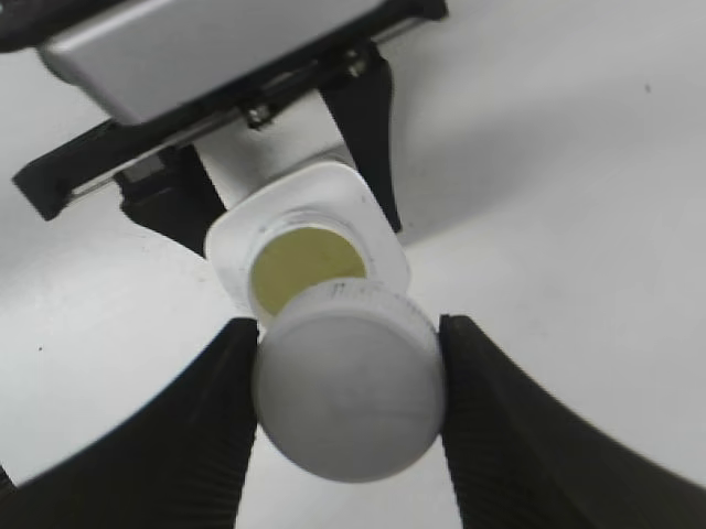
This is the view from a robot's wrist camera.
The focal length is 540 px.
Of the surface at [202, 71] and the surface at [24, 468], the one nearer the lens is the surface at [202, 71].
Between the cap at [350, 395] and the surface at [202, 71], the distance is 6.9cm.
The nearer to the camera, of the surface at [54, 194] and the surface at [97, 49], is the surface at [97, 49].
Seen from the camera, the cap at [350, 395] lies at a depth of 10.2cm.
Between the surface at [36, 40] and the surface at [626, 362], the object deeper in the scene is the surface at [626, 362].
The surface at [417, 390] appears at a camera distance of 10.0cm.
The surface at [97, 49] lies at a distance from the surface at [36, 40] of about 1.1cm.
